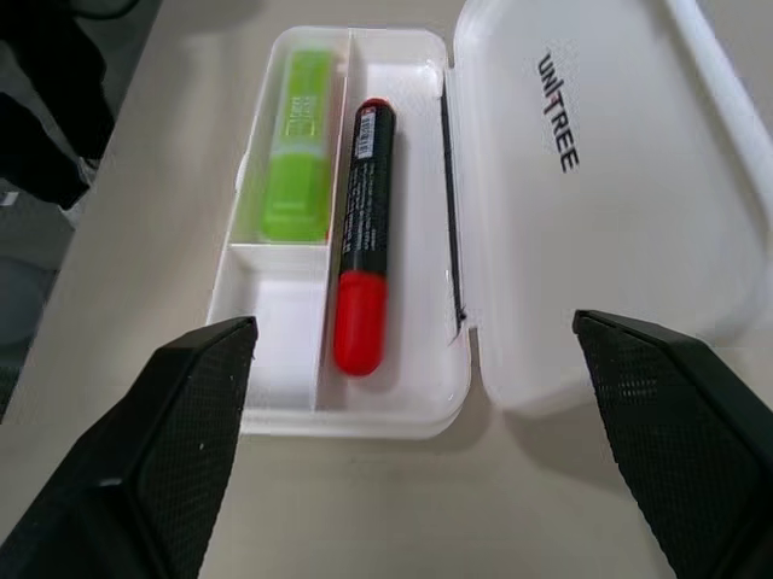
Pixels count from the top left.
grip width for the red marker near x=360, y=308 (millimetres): 17
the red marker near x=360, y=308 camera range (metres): 0.16
